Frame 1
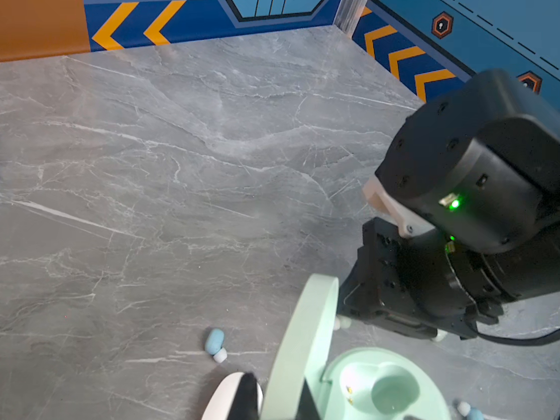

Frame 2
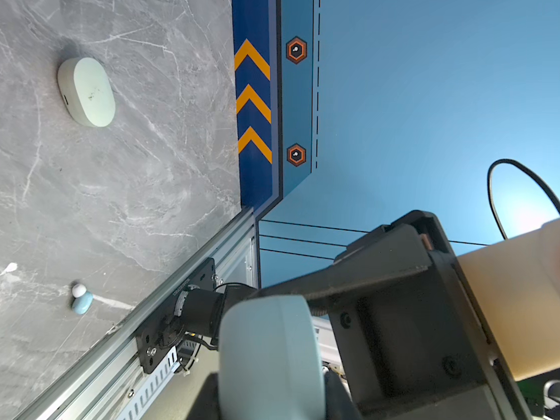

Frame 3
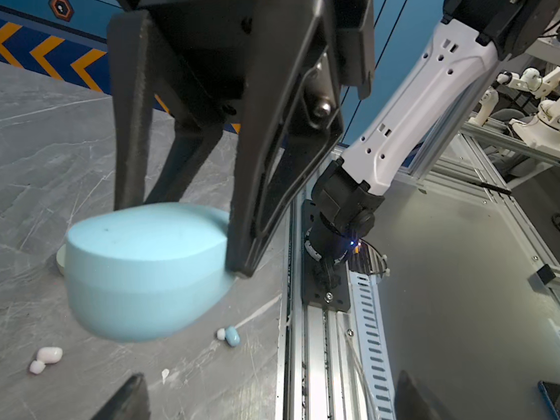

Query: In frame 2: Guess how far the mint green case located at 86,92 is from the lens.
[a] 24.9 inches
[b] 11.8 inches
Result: [b] 11.8 inches
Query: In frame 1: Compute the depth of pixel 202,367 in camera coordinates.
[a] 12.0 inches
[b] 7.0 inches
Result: [a] 12.0 inches
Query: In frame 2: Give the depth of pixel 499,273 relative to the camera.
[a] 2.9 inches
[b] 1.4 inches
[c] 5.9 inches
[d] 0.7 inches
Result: [c] 5.9 inches
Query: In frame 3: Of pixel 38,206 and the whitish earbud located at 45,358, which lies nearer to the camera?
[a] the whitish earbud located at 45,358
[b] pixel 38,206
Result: [a] the whitish earbud located at 45,358
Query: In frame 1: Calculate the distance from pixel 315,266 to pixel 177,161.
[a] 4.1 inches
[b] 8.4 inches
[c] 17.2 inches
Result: [b] 8.4 inches
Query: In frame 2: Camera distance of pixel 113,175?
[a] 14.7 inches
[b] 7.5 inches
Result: [a] 14.7 inches
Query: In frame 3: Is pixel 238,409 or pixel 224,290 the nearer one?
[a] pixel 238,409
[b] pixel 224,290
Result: [b] pixel 224,290
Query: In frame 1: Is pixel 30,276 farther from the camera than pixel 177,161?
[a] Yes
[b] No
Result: [b] No
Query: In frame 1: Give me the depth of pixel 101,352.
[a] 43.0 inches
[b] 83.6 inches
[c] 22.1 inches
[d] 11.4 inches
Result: [d] 11.4 inches
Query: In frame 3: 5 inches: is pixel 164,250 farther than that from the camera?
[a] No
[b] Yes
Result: [a] No
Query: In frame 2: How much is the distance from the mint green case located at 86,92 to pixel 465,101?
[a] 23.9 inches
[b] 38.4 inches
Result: [a] 23.9 inches
